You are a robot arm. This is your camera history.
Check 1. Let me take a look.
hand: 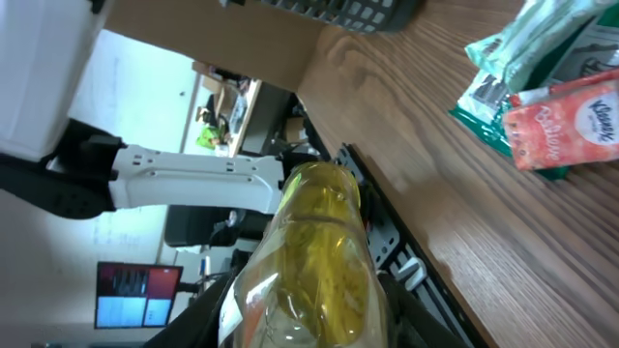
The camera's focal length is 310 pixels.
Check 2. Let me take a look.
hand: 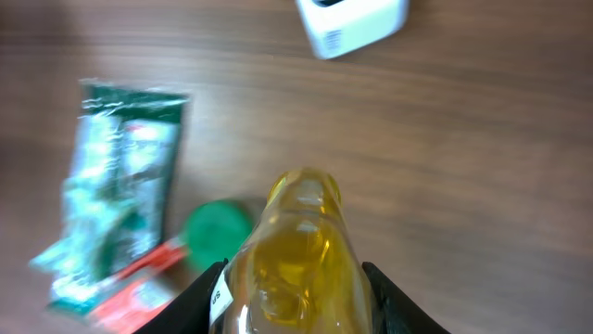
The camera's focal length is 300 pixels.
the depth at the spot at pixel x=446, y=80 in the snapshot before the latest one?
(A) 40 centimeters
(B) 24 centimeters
A
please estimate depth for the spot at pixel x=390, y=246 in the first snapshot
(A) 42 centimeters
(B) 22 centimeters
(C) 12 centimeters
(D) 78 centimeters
A
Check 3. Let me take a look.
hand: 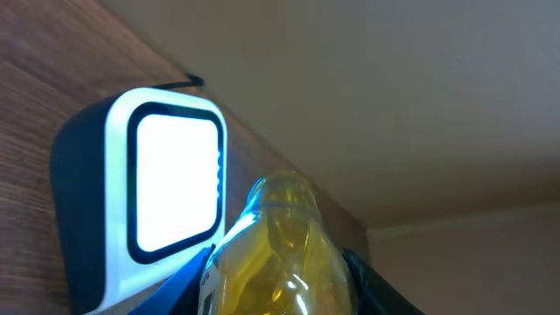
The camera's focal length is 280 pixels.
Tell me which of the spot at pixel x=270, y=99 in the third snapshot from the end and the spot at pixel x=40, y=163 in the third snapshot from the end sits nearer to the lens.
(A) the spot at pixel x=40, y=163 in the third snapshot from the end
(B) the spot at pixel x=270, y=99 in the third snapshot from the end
A
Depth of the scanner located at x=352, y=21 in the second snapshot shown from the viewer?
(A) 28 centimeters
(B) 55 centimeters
A
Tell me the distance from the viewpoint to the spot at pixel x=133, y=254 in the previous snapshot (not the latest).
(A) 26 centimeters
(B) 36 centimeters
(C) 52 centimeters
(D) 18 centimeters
B
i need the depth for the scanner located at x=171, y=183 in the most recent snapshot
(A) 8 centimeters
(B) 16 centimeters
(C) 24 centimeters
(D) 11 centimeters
B
